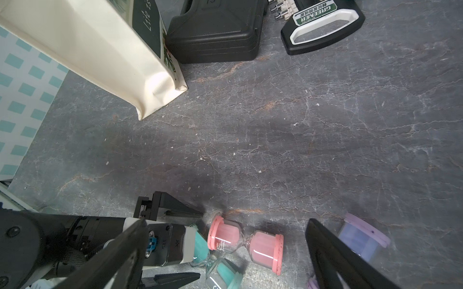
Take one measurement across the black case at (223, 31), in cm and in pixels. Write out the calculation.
Actual span ≈ 18.9 cm
Edge pixels: (167, 31), (260, 31)
Apparent span = 260 - 167 = 93 px
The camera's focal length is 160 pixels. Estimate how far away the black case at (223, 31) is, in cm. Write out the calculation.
Distance = focal length × actual span / apparent span = 160 × 18.9 / 93 = 32.5 cm
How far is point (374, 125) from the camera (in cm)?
23.7
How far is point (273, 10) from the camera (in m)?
0.345
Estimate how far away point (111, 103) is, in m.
0.427
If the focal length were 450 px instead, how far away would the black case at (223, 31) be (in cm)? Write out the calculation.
Distance = focal length × actual span / apparent span = 450 × 18.9 / 93 = 91.5 cm
